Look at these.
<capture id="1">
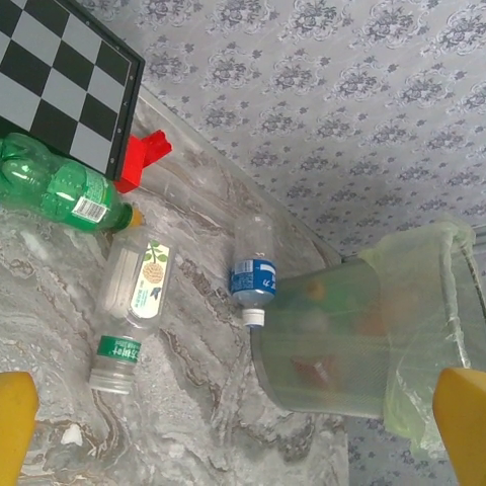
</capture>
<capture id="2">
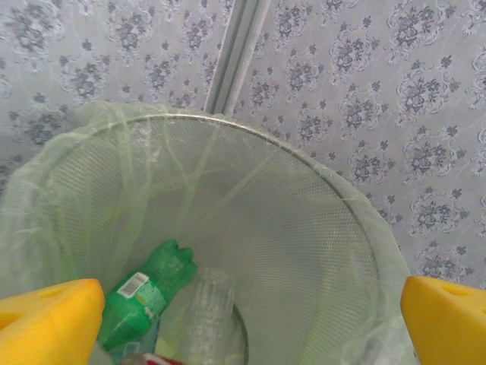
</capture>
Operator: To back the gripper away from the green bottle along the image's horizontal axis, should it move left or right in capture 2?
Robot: right
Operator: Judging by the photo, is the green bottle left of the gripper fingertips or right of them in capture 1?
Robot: left
